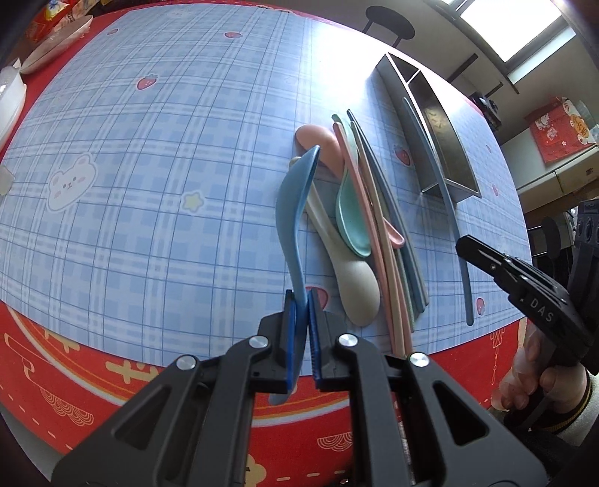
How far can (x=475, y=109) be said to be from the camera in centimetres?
48.4

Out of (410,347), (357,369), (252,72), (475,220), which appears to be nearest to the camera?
(357,369)

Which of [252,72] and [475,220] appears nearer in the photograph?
[252,72]

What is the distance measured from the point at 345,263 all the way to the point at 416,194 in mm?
147

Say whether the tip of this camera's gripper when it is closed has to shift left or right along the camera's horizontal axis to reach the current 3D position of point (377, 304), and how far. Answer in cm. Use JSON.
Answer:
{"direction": "right", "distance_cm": 6.4}

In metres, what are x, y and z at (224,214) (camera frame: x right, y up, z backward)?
(-0.058, 0.021, -0.171)

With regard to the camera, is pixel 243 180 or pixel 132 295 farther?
pixel 243 180

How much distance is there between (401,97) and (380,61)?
0.117m

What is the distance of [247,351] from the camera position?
6.8cm

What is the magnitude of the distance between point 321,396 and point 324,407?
1.1 centimetres

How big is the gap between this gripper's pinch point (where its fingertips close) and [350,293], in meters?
0.056

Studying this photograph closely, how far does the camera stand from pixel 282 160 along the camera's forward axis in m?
0.200

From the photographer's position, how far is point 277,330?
0.269 feet

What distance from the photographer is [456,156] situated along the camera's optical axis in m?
0.270

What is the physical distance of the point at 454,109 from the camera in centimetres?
39.4

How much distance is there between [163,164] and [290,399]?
8.54 inches

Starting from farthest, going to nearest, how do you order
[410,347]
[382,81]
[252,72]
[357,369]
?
[382,81]
[252,72]
[410,347]
[357,369]

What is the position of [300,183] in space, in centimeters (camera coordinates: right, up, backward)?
(0.1, 2.5, -10.0)

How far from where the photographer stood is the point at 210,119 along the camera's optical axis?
188mm

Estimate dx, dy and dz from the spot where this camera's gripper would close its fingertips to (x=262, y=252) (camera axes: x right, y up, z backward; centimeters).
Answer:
(-2.7, 2.6, -4.2)

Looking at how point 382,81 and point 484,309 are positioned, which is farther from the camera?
point 382,81

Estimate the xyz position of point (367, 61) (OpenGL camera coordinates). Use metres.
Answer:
(0.125, 0.331, -0.317)

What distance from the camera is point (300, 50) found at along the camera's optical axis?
26.6 centimetres

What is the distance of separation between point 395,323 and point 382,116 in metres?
0.262

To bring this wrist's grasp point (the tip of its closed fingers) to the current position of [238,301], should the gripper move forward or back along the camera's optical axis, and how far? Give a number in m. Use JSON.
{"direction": "forward", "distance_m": 0.027}

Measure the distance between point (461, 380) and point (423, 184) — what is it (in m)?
0.260

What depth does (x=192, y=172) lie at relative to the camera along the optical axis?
171mm
